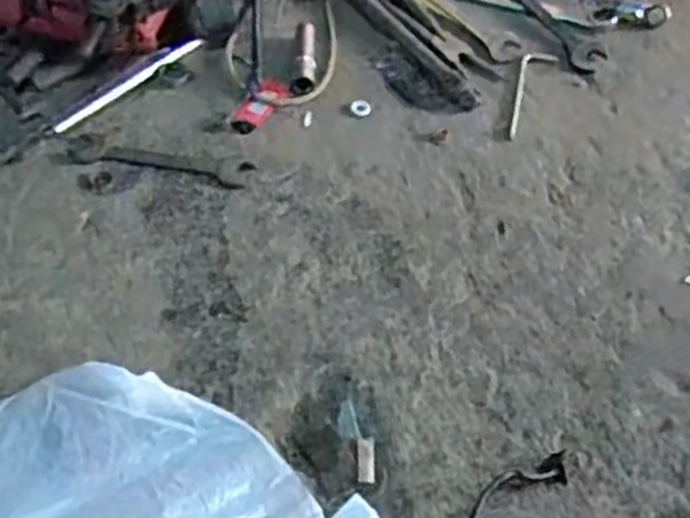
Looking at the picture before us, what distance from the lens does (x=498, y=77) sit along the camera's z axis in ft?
2.62

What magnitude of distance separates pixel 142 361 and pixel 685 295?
432 mm

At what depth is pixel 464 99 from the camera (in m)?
0.77

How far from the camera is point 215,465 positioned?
543 millimetres

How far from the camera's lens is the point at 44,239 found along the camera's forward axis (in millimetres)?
669

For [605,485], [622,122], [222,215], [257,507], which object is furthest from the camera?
[622,122]

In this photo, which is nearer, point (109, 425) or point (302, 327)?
point (109, 425)

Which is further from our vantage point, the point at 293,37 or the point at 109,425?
the point at 293,37

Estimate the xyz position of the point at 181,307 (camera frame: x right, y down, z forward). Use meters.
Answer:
(-0.126, 0.037, 0.644)

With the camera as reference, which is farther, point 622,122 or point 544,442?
point 622,122

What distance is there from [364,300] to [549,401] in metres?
0.16

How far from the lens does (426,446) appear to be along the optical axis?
593 millimetres

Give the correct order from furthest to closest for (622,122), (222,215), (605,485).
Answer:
(622,122) > (222,215) > (605,485)

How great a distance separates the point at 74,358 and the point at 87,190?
0.522 ft

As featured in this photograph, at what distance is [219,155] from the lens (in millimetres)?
724

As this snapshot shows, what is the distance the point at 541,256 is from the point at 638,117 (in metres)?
0.20

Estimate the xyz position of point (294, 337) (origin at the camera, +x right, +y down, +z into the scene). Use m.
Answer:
(-0.038, 0.059, 0.634)

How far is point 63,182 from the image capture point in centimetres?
70.2

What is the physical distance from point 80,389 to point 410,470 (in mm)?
236

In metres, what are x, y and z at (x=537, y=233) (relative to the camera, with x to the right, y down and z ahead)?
(0.162, -0.021, 0.705)

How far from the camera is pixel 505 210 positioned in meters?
0.72

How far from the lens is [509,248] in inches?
27.38

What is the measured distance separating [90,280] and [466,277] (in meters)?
0.30
